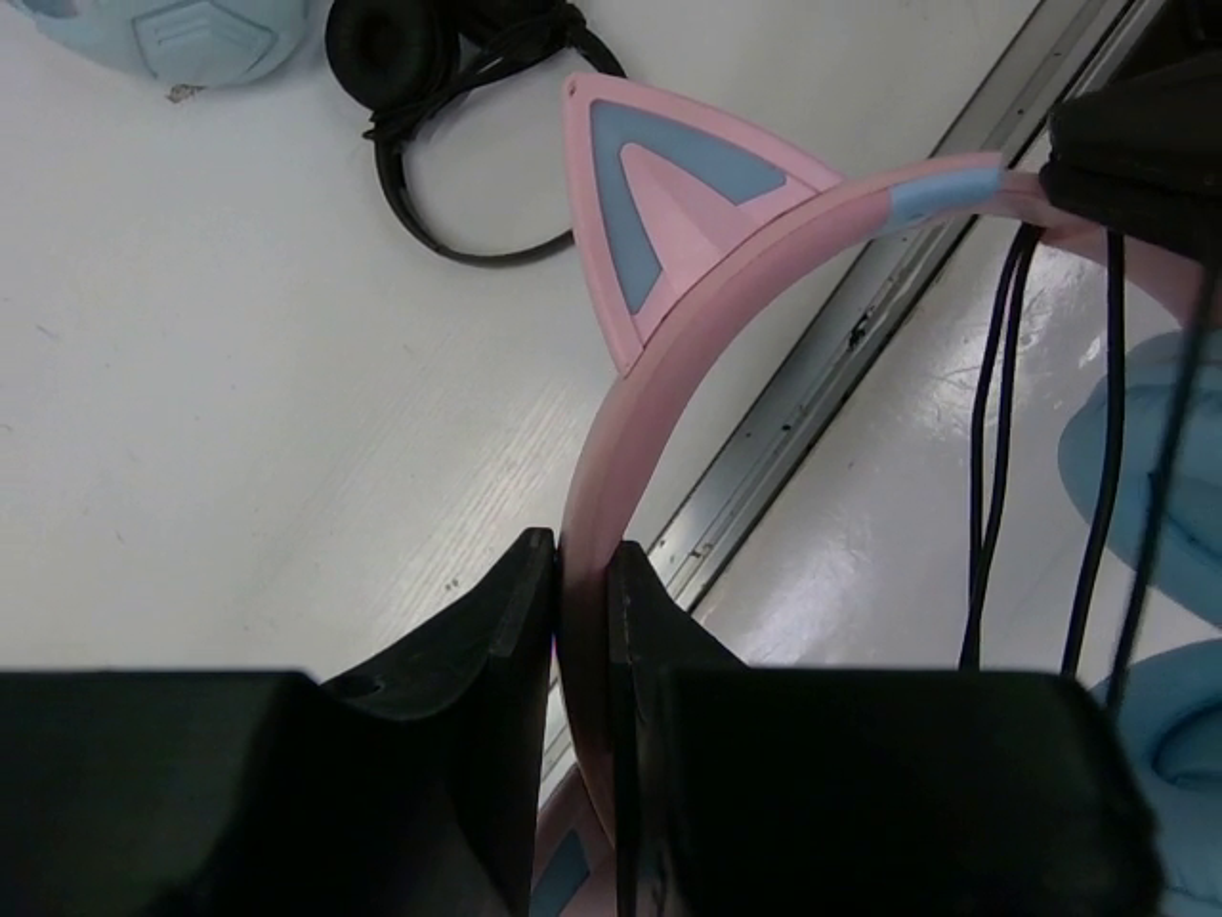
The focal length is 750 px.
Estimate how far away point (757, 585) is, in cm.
43.5
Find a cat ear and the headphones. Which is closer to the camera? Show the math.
Cat ear: pixel (676, 180), depth: about 12.9 cm
Headphones: pixel (201, 42), depth: about 37.8 cm
Compare the depths: 12.9 < 37.8
Answer: cat ear
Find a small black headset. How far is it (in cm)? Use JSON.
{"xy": [392, 48], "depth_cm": 39.4}
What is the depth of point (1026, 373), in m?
0.42
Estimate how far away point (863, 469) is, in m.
0.43
